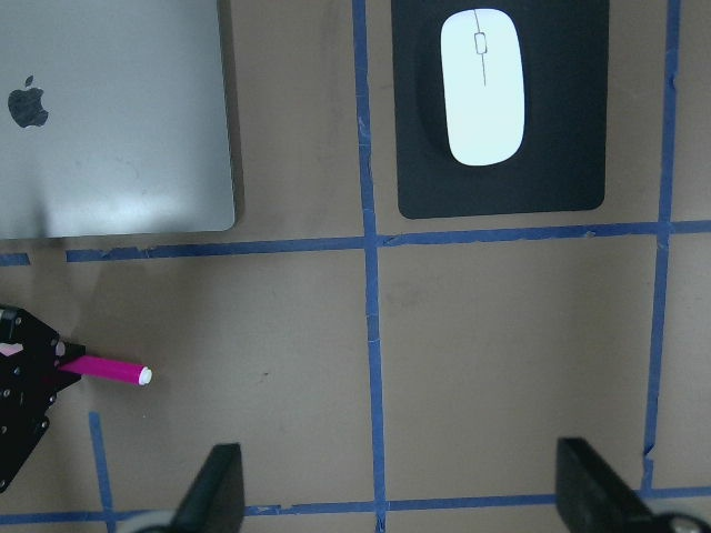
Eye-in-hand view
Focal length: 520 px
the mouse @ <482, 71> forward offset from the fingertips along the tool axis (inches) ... 9.2
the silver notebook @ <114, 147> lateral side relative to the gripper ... left
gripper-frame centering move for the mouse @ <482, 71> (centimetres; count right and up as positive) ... (7.8, 17.4)
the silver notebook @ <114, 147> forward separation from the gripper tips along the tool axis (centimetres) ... 25.5
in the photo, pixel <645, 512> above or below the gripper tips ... below
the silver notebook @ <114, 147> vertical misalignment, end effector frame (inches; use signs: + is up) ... 4.8
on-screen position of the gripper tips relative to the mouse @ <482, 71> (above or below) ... below
